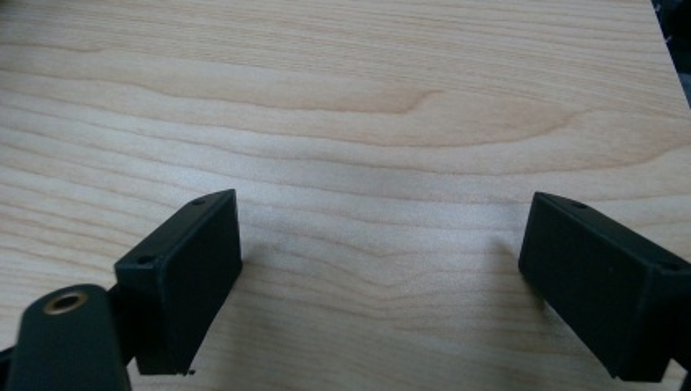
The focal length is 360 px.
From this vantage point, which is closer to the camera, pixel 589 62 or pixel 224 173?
pixel 224 173

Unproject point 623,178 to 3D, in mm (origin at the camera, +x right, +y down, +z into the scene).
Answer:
(92, -6, 116)

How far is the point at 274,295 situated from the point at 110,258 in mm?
52

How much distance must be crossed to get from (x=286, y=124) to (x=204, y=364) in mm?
79

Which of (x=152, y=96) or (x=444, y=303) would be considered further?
(x=152, y=96)

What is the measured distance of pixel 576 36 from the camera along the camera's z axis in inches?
5.70

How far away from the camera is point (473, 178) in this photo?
4.57 inches

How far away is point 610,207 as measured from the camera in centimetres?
11.1

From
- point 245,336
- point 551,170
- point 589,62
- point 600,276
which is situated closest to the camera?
point 600,276

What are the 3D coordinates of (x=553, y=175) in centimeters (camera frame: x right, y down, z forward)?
(6.9, -0.7, 11.6)

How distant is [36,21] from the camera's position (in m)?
0.152

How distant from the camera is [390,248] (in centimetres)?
10.6

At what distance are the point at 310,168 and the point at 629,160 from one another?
0.108m

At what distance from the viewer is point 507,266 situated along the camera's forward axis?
104 mm

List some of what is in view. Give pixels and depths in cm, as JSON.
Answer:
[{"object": "table", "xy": [343, 105], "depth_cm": 13.0}]

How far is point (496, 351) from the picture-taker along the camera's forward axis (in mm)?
94

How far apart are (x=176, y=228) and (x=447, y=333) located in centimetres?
7.3

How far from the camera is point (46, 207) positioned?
0.113 m
